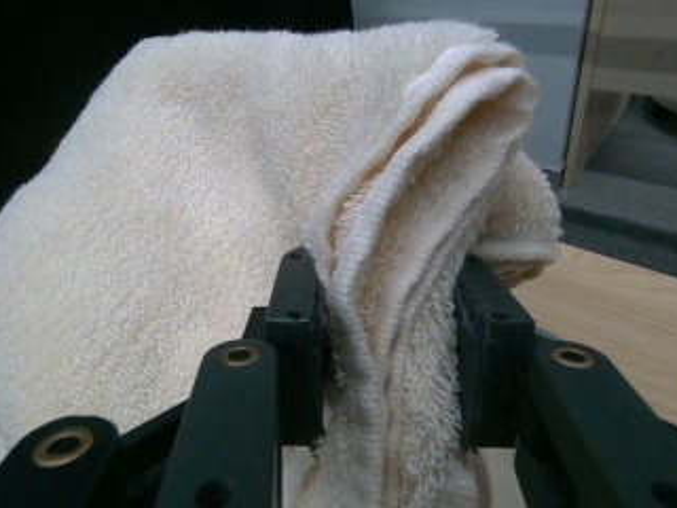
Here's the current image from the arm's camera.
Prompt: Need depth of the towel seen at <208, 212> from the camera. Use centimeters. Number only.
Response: 13.1

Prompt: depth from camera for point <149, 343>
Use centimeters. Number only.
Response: 11.2

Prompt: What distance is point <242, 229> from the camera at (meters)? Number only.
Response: 0.127

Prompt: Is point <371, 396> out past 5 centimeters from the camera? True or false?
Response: True

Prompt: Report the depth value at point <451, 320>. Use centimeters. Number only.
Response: 8.6

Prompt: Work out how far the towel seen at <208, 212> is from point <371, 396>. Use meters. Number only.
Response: 0.076

